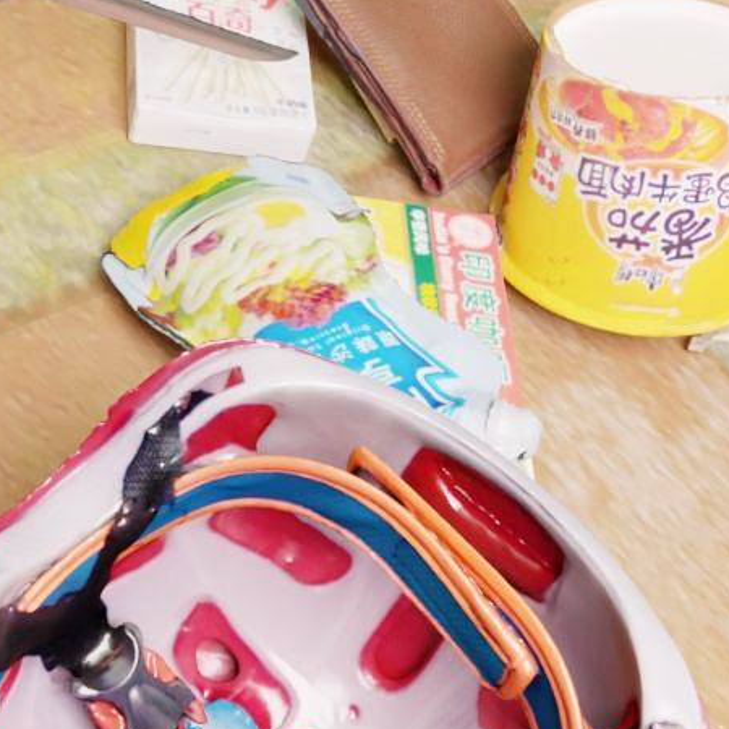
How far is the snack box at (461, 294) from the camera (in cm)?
62.4
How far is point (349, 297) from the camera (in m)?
0.56
